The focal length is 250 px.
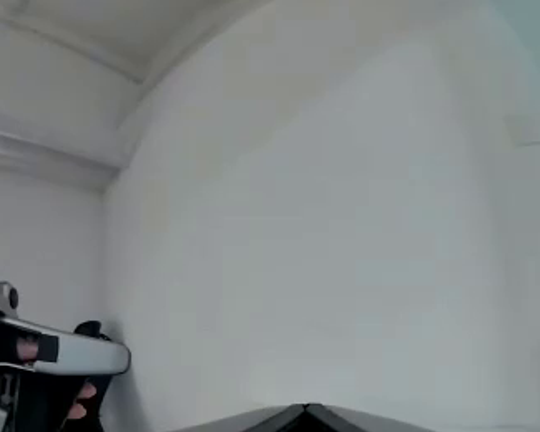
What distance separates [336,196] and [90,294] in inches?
69.93

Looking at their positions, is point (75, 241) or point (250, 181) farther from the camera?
point (75, 241)

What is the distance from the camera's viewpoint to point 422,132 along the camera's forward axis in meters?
0.572

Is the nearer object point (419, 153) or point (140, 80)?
point (419, 153)

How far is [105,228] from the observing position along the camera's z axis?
1.697 m

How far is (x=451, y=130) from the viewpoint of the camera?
1.737 ft

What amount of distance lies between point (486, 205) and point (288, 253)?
52.0 centimetres

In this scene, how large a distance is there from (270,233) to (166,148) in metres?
0.866

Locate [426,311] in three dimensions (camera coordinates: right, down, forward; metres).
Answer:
(0.345, 0.198, 0.458)

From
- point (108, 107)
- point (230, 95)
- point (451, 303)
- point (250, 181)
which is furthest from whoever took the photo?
point (108, 107)

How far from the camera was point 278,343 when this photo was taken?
663 millimetres

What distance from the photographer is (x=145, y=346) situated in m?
1.110

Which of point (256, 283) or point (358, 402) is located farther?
point (256, 283)

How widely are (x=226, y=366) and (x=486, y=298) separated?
80.3 cm

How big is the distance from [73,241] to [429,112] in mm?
2077

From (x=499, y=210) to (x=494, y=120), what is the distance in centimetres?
22.9

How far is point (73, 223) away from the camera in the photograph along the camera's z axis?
1622 millimetres

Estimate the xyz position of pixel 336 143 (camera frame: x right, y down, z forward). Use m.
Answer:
(0.184, -0.211, 0.714)

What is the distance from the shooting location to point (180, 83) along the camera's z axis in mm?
1430

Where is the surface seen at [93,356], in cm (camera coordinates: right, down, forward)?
(-13.0, 9.1, 14.4)

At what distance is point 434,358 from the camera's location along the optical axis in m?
0.415

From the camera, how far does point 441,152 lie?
53.3 cm

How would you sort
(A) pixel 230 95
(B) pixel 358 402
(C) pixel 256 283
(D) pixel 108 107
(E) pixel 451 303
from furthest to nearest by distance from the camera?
(D) pixel 108 107, (A) pixel 230 95, (C) pixel 256 283, (B) pixel 358 402, (E) pixel 451 303
